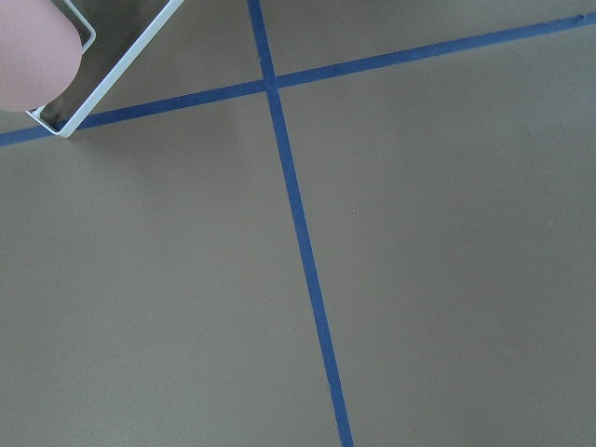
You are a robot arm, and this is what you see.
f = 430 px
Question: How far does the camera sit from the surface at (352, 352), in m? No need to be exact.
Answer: 0.36

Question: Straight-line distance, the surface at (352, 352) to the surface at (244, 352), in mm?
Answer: 89

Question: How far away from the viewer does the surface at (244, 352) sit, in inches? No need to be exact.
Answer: 14

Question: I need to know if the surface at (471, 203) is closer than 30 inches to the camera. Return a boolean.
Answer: true

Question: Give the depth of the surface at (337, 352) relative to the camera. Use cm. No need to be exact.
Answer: 36

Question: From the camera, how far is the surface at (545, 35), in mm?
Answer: 358

